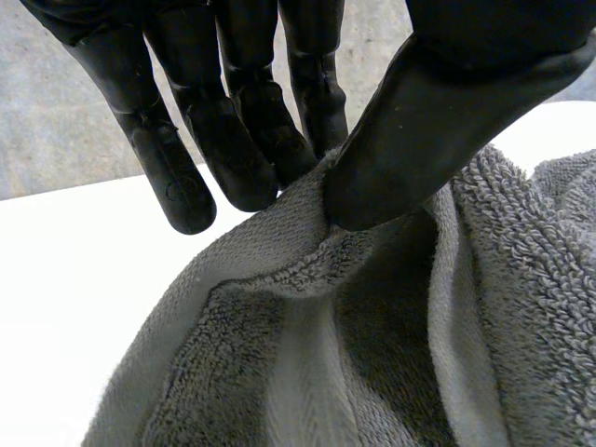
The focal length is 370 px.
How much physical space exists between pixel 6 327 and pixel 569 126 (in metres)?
0.774

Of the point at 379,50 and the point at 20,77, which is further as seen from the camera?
the point at 379,50

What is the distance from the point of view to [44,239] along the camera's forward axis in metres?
0.389

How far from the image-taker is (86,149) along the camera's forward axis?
0.576m

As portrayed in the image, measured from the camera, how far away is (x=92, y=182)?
0.595 metres

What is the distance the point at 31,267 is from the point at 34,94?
33.5 cm

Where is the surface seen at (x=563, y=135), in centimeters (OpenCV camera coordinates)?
(39.7, -13.7, 54.2)

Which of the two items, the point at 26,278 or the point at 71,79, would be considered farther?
the point at 71,79

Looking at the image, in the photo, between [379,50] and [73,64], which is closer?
[73,64]

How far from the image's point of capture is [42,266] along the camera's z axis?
332 mm

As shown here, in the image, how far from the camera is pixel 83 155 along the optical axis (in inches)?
22.77

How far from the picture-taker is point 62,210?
1.572 ft

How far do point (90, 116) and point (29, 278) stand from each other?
1.121 ft

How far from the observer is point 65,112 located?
0.549 m

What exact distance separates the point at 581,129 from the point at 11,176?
0.885 metres

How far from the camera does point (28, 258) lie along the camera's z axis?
350 millimetres

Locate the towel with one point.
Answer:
(373, 354)

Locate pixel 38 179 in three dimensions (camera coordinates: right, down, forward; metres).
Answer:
(-0.409, -0.075, 0.569)
